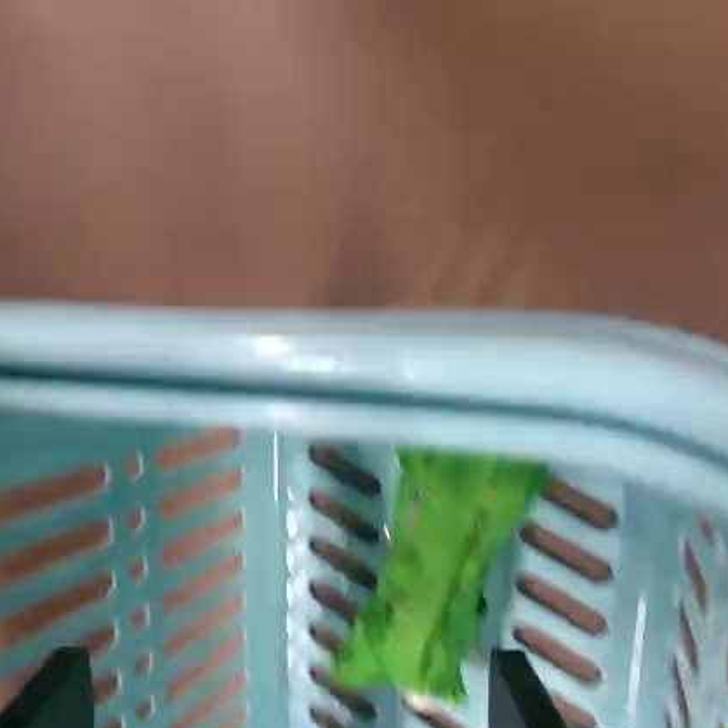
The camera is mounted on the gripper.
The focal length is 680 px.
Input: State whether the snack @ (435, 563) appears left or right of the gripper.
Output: Right.
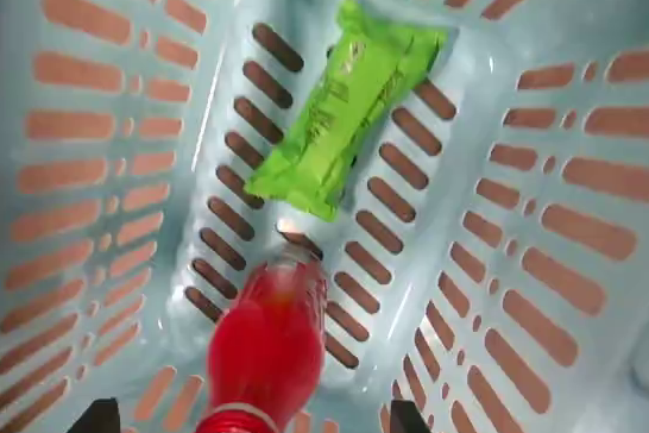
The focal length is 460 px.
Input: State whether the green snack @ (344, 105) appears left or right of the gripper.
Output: Right.
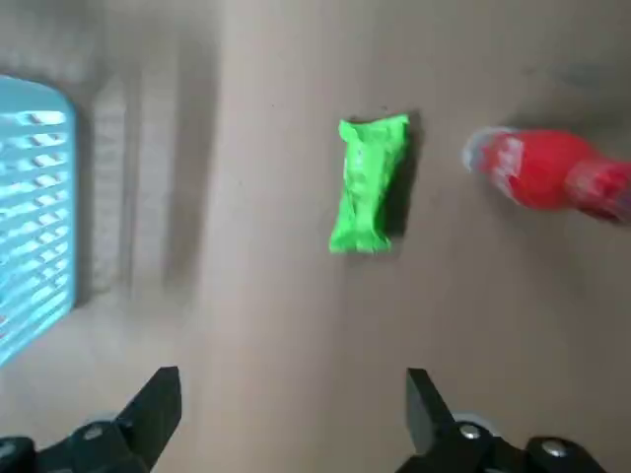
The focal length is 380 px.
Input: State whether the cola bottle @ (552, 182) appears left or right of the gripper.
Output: Right.
